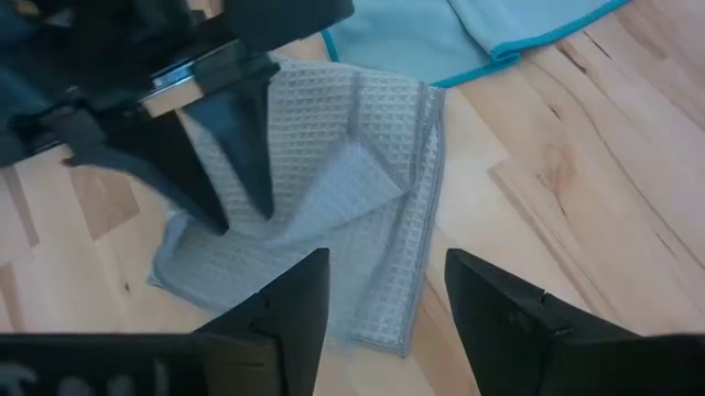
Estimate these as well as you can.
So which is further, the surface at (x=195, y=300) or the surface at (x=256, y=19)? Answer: Comparing the surface at (x=256, y=19) and the surface at (x=195, y=300), the more distant object is the surface at (x=195, y=300).
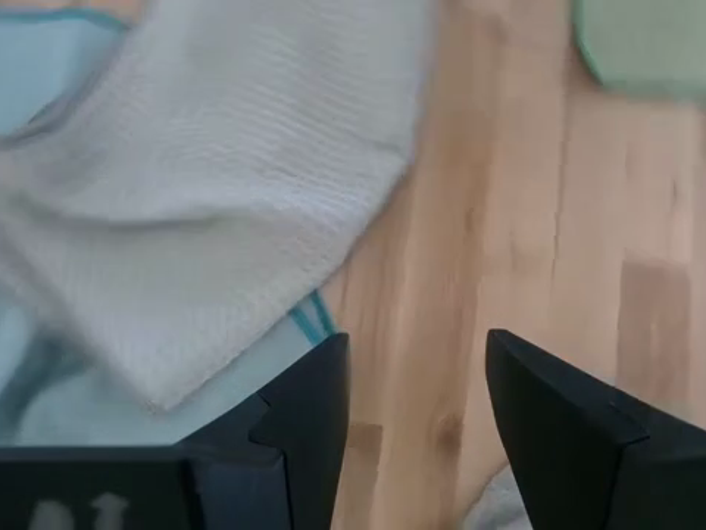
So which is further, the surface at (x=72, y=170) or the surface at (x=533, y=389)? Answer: Comparing the surface at (x=533, y=389) and the surface at (x=72, y=170), the more distant object is the surface at (x=72, y=170).
